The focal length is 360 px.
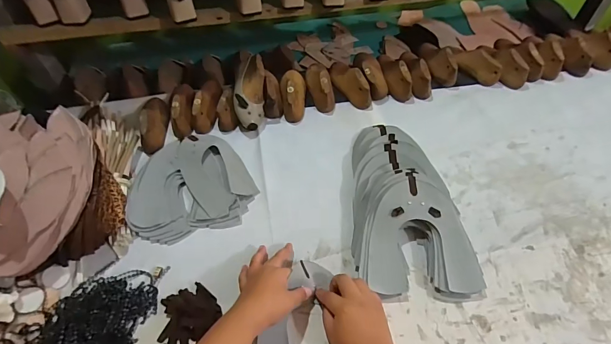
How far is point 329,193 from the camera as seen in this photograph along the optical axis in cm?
61.0

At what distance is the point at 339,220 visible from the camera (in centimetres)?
58.2

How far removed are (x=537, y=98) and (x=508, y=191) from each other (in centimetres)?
26.6

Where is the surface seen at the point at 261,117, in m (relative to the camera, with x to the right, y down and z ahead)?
(-0.084, -0.104, 0.690)

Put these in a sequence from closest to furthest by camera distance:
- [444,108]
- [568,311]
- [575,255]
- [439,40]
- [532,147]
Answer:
1. [568,311]
2. [575,255]
3. [532,147]
4. [444,108]
5. [439,40]

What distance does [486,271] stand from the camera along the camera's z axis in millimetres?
522

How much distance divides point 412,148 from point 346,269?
0.786 ft

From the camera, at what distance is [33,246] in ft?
1.60

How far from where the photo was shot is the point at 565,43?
2.511 feet

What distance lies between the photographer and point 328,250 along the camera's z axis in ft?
1.78

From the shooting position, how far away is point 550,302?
494 mm

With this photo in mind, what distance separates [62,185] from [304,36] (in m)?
0.83

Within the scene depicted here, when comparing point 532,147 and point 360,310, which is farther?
point 532,147

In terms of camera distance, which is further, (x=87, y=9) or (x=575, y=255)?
(x=87, y=9)

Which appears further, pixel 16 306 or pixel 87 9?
pixel 87 9

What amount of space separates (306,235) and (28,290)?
0.40 metres

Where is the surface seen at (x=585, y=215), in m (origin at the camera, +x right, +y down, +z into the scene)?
(0.448, 0.069, 0.576)

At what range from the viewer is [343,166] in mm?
642

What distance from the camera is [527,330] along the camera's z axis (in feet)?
1.55

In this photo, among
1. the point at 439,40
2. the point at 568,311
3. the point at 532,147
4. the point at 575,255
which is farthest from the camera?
the point at 439,40

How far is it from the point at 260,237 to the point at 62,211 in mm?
283

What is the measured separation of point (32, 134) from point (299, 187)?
41.2 centimetres

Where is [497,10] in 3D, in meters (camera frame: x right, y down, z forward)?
(0.635, -0.536, 1.194)
